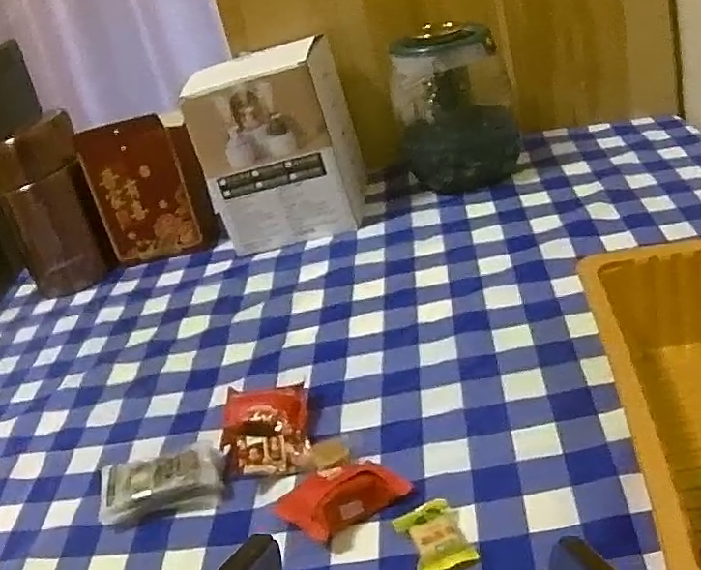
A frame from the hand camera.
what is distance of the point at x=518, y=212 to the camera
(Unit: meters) 0.683 meters
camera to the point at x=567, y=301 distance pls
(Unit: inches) 21.0 inches
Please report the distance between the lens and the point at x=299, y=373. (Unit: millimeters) 549 millimeters
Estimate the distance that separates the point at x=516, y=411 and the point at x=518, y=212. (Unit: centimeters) 28.7 centimeters
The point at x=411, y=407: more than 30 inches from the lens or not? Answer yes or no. No
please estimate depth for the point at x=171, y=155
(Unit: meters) 0.740 meters
